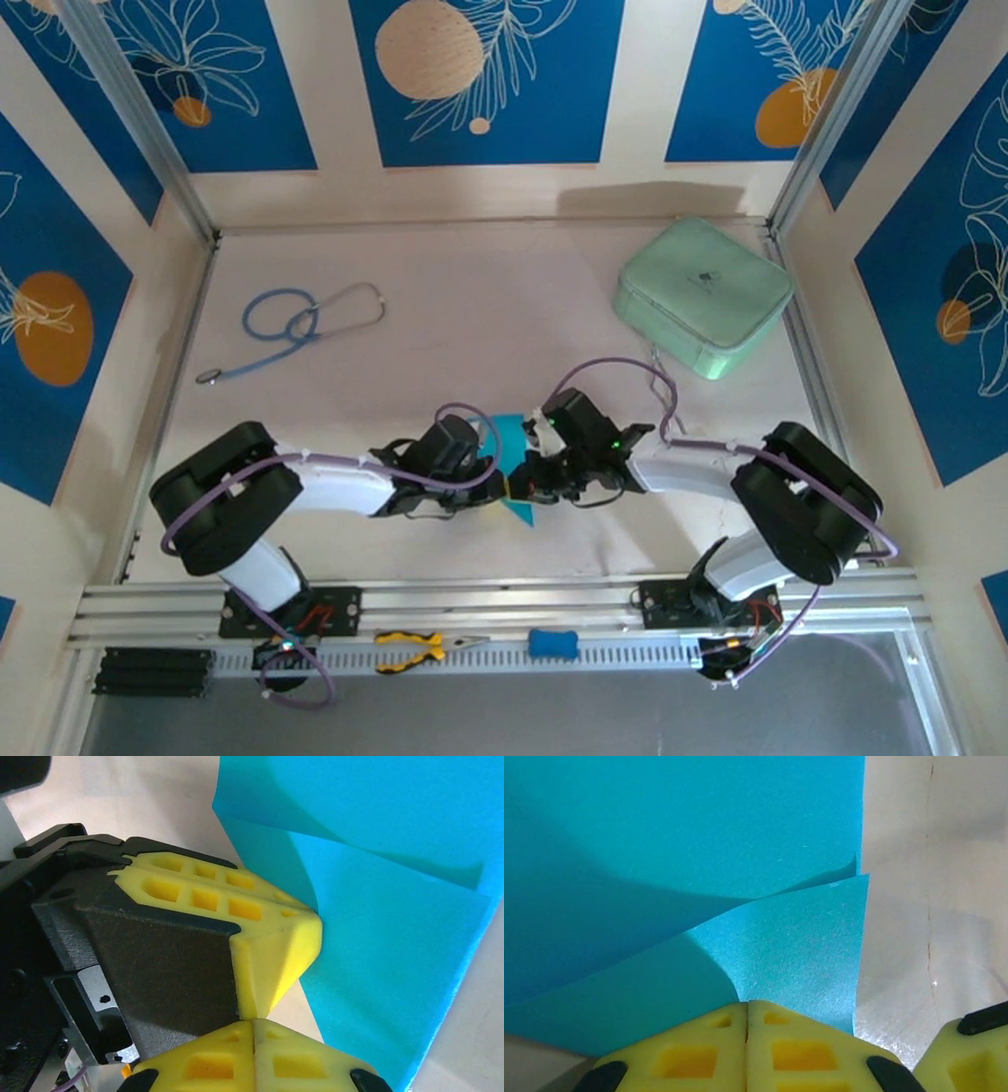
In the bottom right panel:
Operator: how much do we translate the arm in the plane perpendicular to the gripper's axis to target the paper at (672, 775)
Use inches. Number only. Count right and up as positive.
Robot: -0.5, +2.3
